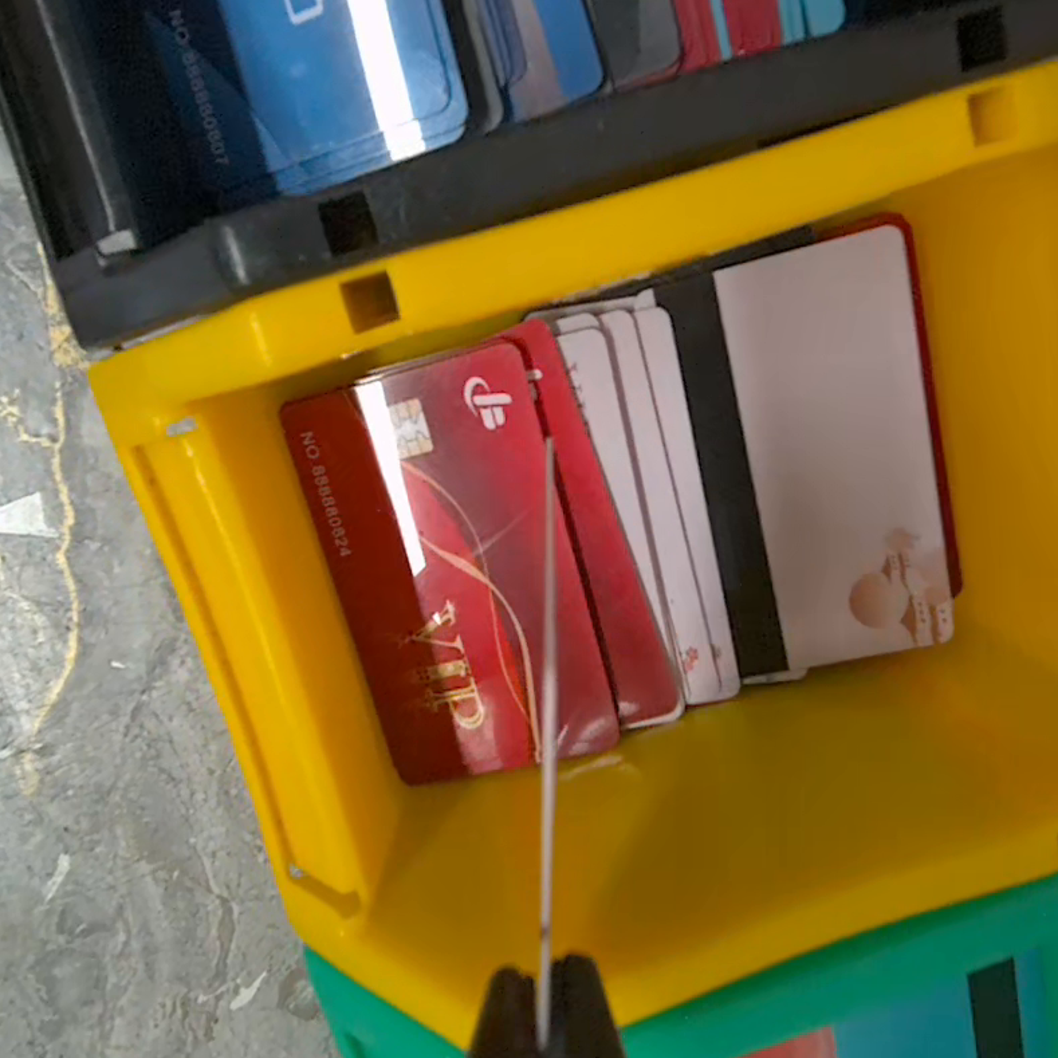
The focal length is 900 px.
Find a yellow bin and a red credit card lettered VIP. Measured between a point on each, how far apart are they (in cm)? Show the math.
Yellow bin: at (899, 786), depth ~ 17.2 cm
Red credit card lettered VIP: at (416, 451), depth ~ 18.7 cm
Difference in the image plane ~ 11.3 cm
Depth difference = 18.7 - 17.2 = 1.5 cm
Distance = sqrt(difference in the image plane**2 + depth difference**2) = sqrt(11.3**2 + 1.5**2) = 11.4 cm
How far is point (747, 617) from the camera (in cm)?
20.0
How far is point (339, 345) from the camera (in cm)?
12.2
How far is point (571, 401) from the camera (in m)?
0.186
